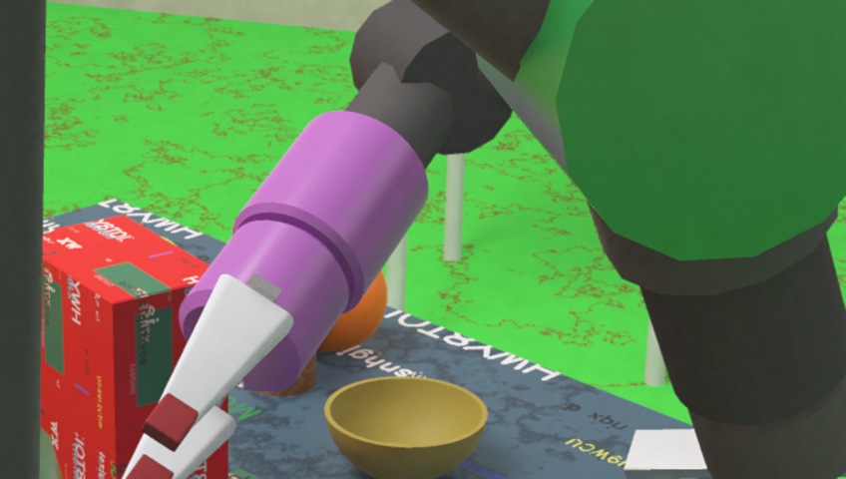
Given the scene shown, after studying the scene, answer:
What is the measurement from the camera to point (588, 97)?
563 mm

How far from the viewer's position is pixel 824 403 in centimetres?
67.8

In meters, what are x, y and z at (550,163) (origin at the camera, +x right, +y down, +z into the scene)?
(0.236, -0.142, 3.750)

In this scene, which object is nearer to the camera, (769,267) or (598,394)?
(769,267)

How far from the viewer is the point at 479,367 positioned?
128.3 cm

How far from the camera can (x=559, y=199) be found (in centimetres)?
356.4

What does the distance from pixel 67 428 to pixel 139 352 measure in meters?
0.074

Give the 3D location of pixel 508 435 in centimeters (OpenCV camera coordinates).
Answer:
(5.0, 11.6, 119.3)

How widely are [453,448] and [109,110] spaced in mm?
2948

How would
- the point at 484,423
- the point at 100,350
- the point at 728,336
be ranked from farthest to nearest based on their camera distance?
the point at 484,423 → the point at 100,350 → the point at 728,336

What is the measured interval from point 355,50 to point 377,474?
0.266m

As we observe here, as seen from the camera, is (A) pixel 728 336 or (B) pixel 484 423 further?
(B) pixel 484 423

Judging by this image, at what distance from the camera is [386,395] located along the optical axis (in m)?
1.178

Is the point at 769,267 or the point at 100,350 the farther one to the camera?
the point at 100,350

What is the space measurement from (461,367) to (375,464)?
187 mm

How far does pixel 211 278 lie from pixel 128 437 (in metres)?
0.153

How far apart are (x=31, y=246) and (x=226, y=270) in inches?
7.76

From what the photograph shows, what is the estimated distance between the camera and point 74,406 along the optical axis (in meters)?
0.974

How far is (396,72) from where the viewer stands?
3.031 feet

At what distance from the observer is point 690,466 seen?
2.387 ft

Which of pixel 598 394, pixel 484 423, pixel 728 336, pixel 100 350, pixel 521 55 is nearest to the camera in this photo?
pixel 521 55

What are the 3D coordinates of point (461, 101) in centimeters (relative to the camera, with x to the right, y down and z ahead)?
(1.8, -6.4, 93.2)

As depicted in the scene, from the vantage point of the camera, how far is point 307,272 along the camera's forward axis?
833 millimetres
